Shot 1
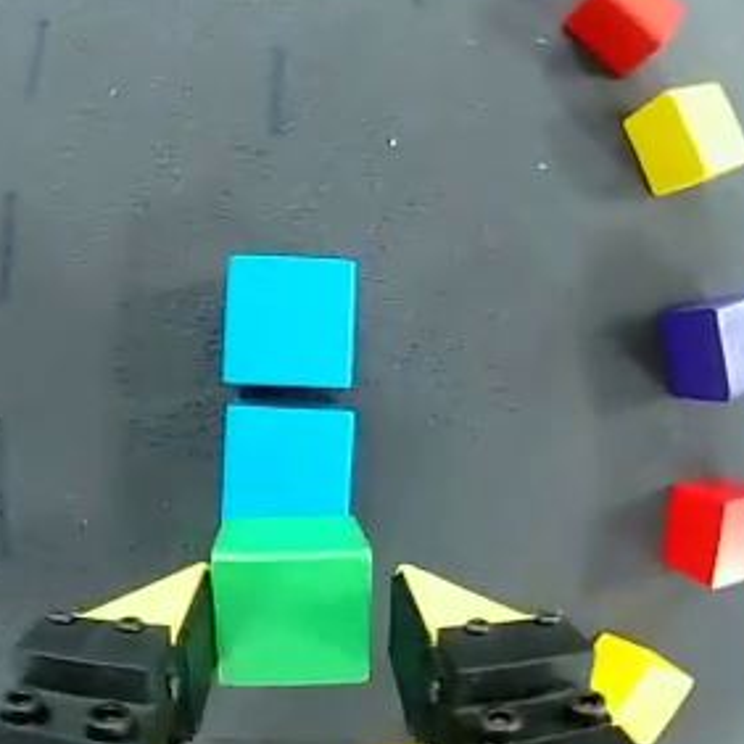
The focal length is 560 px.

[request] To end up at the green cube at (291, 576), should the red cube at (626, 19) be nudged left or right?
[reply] Left.
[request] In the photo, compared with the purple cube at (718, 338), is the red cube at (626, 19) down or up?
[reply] Up.
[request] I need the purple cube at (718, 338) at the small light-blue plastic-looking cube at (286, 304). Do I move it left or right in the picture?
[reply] Left.
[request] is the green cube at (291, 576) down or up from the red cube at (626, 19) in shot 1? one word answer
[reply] Down.
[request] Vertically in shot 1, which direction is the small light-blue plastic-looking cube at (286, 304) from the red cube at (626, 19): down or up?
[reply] Down.
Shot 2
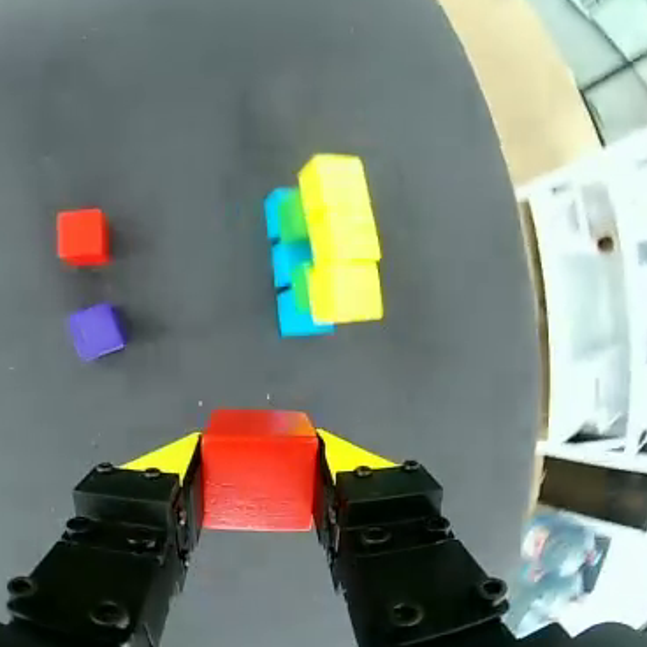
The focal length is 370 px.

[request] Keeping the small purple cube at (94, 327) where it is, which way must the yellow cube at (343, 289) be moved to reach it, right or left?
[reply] Left.
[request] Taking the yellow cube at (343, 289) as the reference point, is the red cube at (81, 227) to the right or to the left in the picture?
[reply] Left.
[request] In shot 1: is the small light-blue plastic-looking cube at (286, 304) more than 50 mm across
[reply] No.
